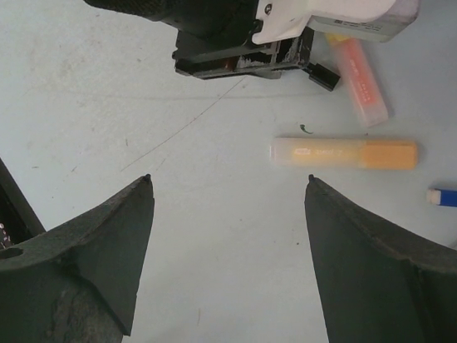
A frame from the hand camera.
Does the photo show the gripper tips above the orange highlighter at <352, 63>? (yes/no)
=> No.
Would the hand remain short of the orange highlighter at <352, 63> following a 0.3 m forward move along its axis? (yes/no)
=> No
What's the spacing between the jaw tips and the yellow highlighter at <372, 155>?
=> Around 177 mm to the yellow highlighter at <372, 155>.
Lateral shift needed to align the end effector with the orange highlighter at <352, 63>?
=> Looks like 100 mm right.
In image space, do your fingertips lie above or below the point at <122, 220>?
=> In the picture, the fingertips are above the point at <122, 220>.
